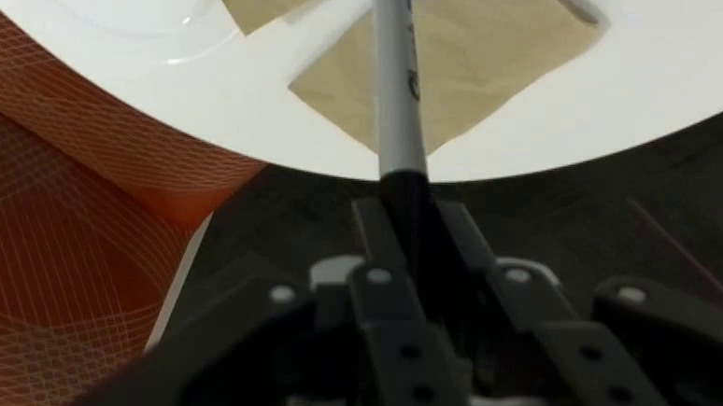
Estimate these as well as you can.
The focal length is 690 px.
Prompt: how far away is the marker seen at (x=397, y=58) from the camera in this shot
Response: 18.4 cm

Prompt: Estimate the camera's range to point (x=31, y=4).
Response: 42.7 cm

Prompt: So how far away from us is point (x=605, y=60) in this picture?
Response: 41.1 cm

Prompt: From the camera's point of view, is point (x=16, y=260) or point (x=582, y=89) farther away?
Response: point (x=16, y=260)

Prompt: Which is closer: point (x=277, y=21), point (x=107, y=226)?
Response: point (x=277, y=21)

